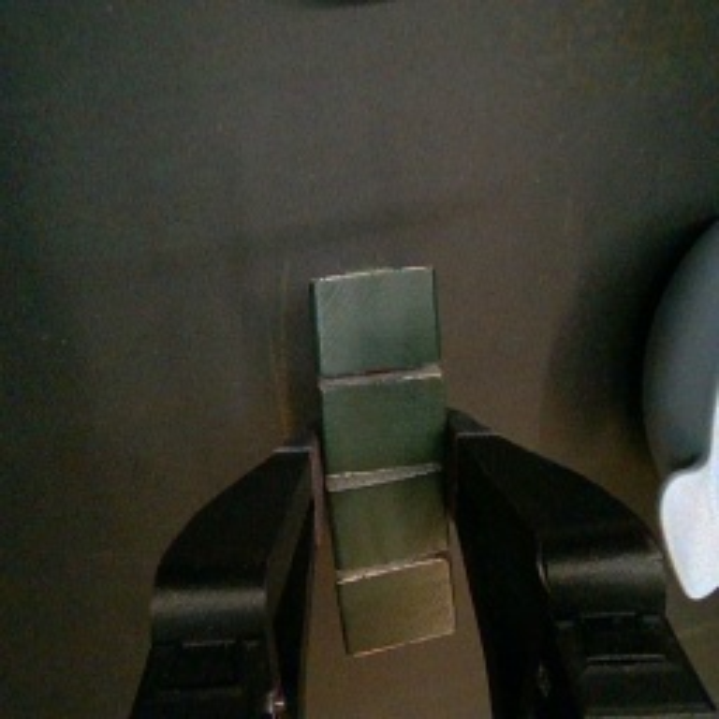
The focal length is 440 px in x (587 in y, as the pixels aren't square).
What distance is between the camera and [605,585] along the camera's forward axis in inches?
2.82

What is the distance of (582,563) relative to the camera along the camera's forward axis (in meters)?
0.072

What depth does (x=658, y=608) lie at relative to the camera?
0.072 meters

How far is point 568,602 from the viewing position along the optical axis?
71 mm

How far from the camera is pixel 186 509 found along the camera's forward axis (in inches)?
6.68

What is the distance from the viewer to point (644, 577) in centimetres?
7.2

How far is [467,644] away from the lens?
19.7 centimetres
